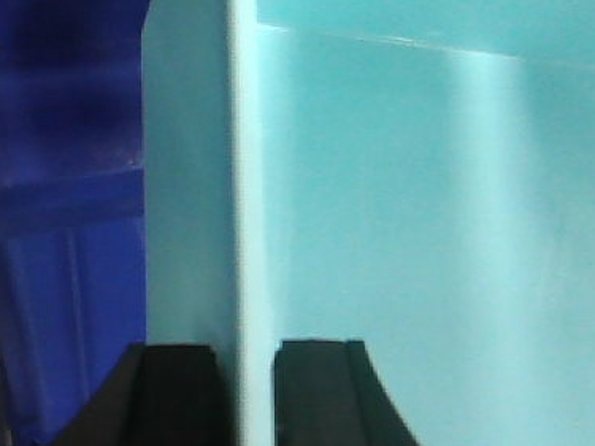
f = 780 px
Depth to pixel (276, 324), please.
approximately 0.203 metres
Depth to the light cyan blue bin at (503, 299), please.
approximately 0.224 metres
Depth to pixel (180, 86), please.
approximately 0.159 metres
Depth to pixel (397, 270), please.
approximately 0.215 metres
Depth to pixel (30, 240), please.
approximately 0.322 metres
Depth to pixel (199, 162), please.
approximately 0.141 metres
